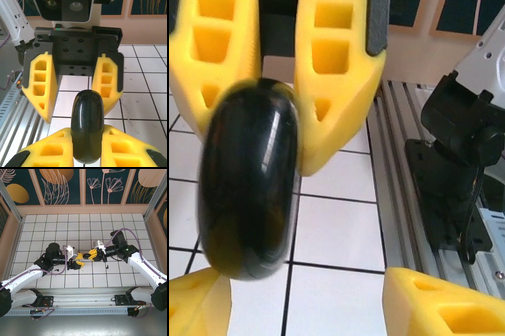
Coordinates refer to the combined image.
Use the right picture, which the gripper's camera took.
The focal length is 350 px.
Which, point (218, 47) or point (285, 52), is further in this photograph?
point (285, 52)

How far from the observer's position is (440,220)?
1.408 feet

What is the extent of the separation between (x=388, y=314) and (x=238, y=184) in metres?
0.050

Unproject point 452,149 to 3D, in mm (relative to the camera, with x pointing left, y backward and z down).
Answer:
(-126, -395, -21)

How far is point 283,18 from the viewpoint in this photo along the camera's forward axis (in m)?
0.142

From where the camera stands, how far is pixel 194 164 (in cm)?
44.2

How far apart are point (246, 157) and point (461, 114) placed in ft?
1.139

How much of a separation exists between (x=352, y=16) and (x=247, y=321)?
0.285 metres

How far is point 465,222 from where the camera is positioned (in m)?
0.417

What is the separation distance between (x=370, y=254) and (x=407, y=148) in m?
0.208

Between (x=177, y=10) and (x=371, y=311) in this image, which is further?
(x=371, y=311)

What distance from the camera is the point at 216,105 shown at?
0.238ft

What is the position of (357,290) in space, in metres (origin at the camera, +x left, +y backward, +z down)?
(-0.020, -0.347, 0.120)

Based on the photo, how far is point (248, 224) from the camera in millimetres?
66

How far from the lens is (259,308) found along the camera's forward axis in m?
0.314

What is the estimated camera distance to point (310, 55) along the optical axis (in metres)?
0.095

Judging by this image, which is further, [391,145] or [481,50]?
[391,145]
